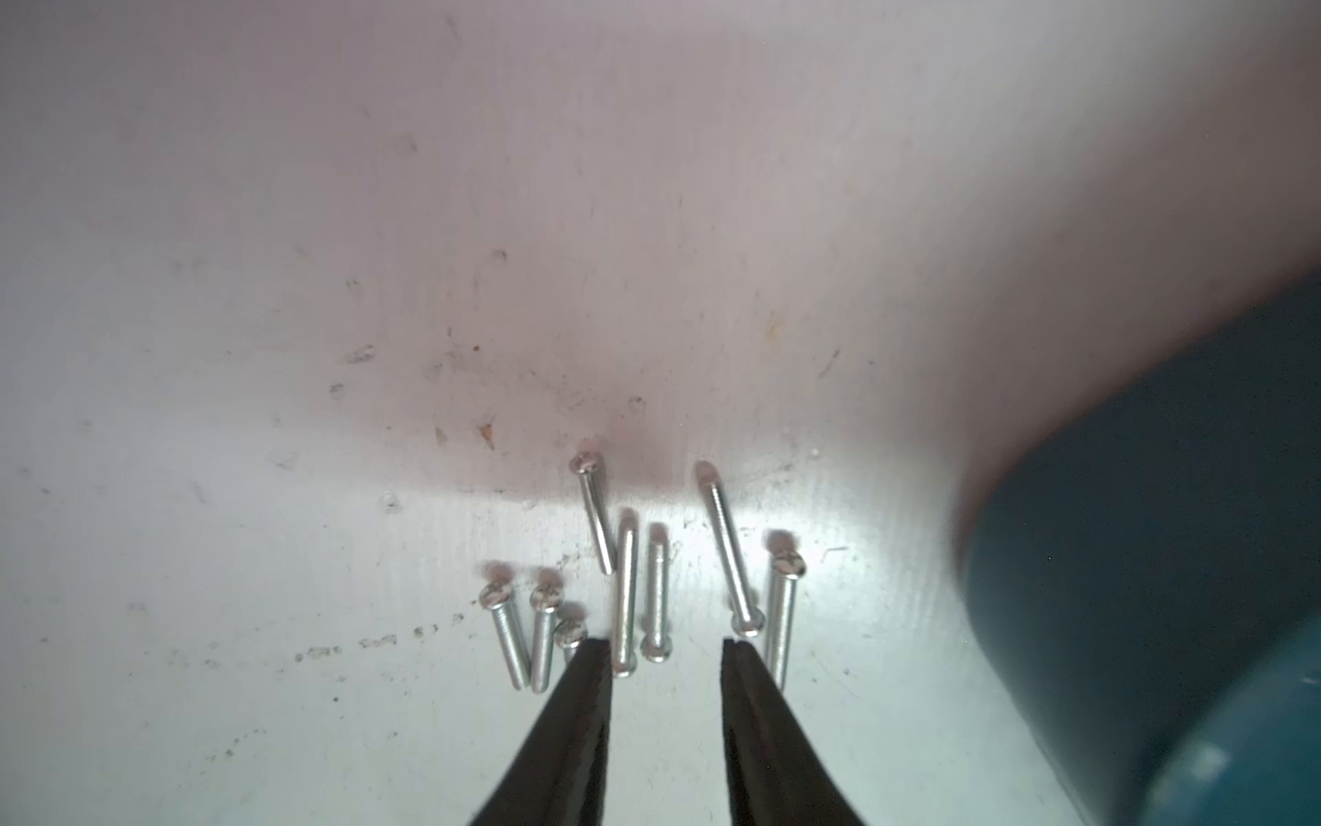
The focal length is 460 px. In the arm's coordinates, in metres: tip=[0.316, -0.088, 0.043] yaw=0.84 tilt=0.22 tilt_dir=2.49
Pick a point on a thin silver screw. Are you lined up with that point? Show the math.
Thin silver screw: pixel (497, 592)
Where the gripper would land: (664, 568)
Error right in the picture: about -0.045 m
Error up in the picture: about -0.004 m
Picture right, in the arm's axes = (cos(yaw), sin(yaw)) = (cos(0.84), sin(0.84)) = (0.667, 0.745)
Picture up, in the arm's axes = (-sin(yaw), cos(yaw)) = (-0.745, 0.667)
Move = error right * picture right + error up * picture up = -0.045 * (0.667, 0.745) + (-0.004) * (-0.745, 0.667) = (-0.027, -0.036) m
Target = tip + move = (0.316, -0.088) + (-0.027, -0.036) = (0.289, -0.124) m
Distance to move = sqrt((-0.027)^2 + (-0.036)^2) = 0.045 m
Lined up (within 0.02 m)? 0.045 >= 0.02, so no
